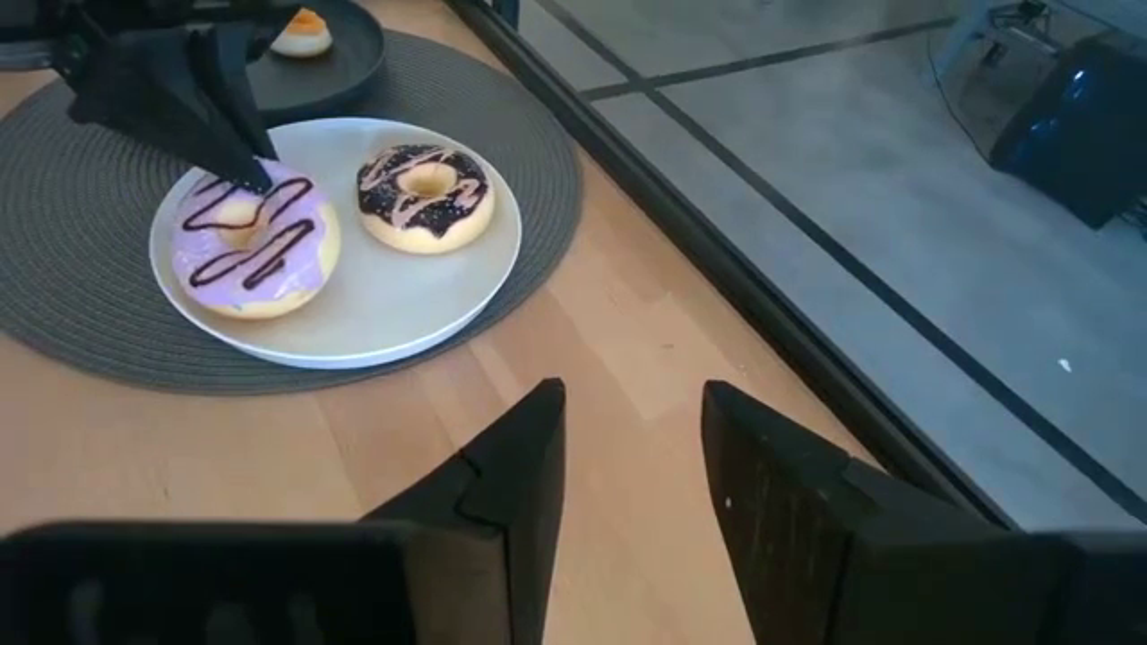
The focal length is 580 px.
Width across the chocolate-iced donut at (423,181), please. 3.0 inches.
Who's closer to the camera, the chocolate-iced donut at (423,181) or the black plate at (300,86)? The chocolate-iced donut.
